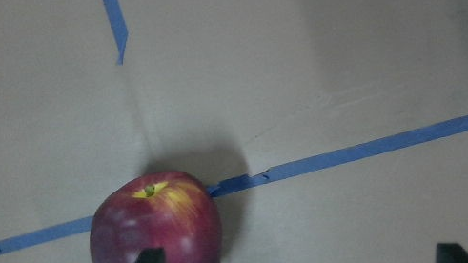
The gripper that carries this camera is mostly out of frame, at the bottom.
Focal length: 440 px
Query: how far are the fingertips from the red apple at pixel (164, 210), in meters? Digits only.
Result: 0.106
